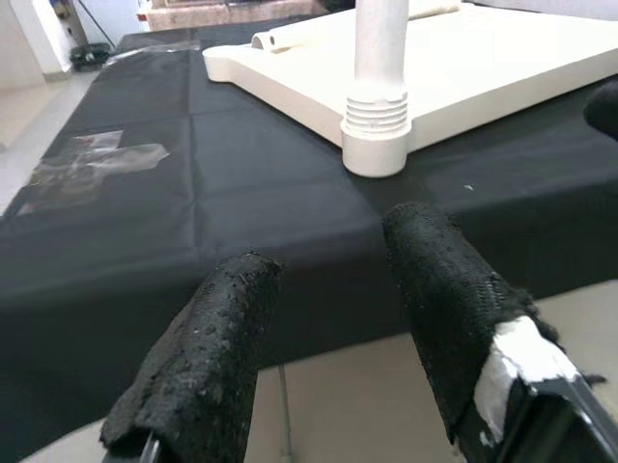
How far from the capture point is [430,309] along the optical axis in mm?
75

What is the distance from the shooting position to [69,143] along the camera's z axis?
41.9 cm

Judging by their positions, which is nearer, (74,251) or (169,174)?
(74,251)

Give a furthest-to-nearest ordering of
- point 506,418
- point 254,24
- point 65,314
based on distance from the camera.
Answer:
1. point 254,24
2. point 65,314
3. point 506,418

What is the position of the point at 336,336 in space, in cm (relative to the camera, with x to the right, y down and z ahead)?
(2.7, 7.8, 30.2)

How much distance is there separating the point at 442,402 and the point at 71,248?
0.908ft

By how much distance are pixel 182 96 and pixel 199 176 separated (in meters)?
0.23

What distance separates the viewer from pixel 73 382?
10.62 inches

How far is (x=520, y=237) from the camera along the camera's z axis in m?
0.29

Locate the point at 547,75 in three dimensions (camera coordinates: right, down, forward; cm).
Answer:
(25.9, -16.9, 40.5)

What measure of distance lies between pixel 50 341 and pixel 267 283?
231 mm

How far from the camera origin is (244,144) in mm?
392

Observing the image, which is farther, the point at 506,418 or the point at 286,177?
the point at 286,177

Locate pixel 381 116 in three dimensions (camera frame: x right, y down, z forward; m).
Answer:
(0.060, -0.089, 0.291)

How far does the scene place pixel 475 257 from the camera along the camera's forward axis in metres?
0.07

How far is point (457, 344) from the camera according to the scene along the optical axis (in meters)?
0.07

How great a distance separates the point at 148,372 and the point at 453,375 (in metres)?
0.05

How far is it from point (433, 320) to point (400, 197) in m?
0.23

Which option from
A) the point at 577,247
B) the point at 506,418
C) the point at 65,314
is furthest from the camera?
the point at 577,247

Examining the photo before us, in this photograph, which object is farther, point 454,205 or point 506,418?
point 454,205

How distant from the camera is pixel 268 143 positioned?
1.280 feet

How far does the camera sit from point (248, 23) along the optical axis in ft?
2.94

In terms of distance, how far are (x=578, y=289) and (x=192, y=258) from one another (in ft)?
1.06
